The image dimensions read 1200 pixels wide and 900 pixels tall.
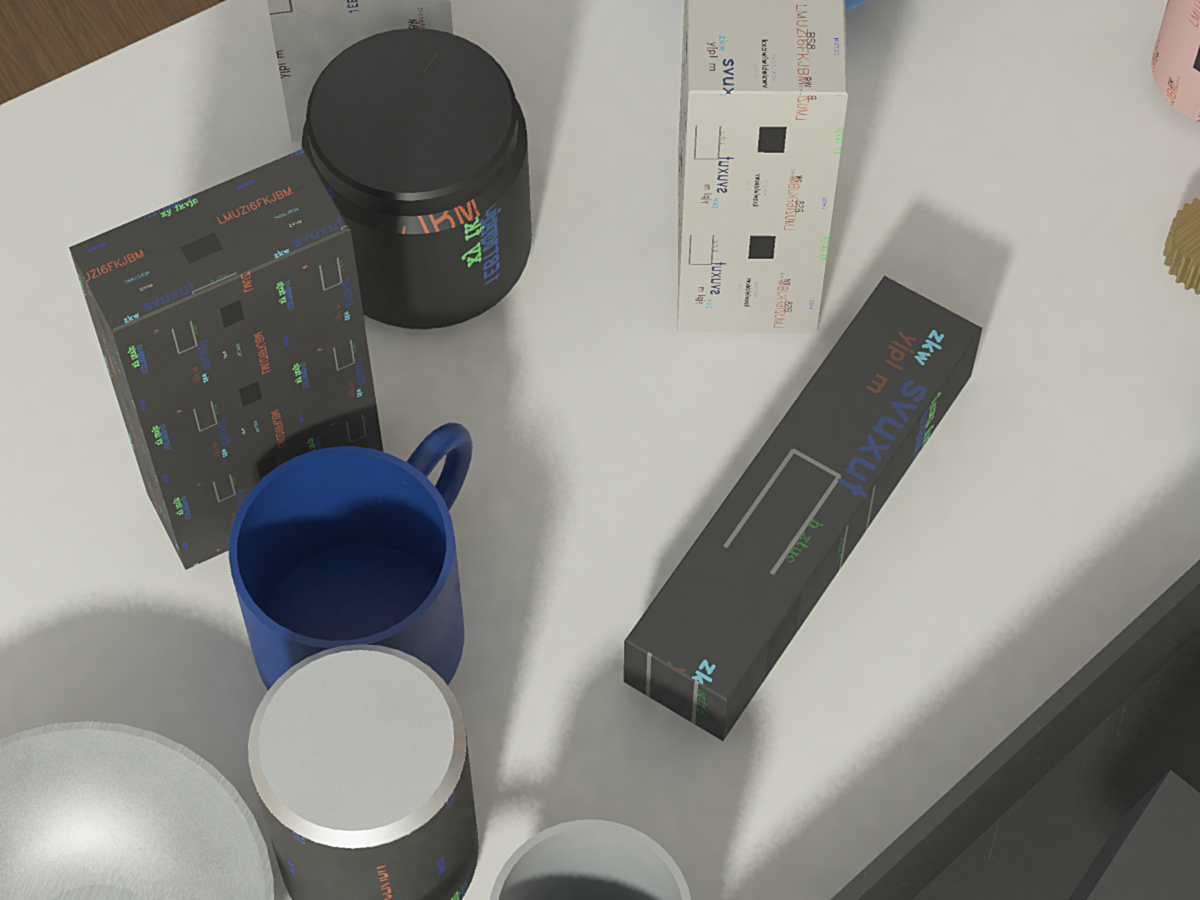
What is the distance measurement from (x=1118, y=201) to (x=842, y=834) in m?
0.31

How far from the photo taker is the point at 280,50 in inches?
43.66

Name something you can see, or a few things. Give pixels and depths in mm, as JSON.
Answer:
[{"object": "can", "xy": [365, 778], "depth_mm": 907}, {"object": "box", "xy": [758, 161], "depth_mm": 1011}]

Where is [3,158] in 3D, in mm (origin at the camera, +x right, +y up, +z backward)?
(-256, 125, -1162)

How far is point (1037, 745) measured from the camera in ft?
3.18

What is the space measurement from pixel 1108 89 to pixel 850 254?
5.67 inches

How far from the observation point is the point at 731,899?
1.00 metres

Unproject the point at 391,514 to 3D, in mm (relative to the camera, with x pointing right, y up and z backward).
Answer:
(-80, -25, -1040)

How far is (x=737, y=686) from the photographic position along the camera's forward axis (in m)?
1.00

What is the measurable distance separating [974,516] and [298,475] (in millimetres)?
271

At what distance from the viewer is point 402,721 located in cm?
91.7

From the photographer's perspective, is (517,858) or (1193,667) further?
(1193,667)

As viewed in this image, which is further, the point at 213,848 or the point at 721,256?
the point at 721,256

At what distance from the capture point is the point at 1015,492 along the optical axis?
42.65 inches

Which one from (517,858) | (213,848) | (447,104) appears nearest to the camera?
(517,858)

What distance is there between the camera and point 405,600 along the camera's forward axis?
1.06 meters

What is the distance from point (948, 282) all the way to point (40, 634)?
0.40 m

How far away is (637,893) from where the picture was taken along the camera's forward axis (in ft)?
3.21
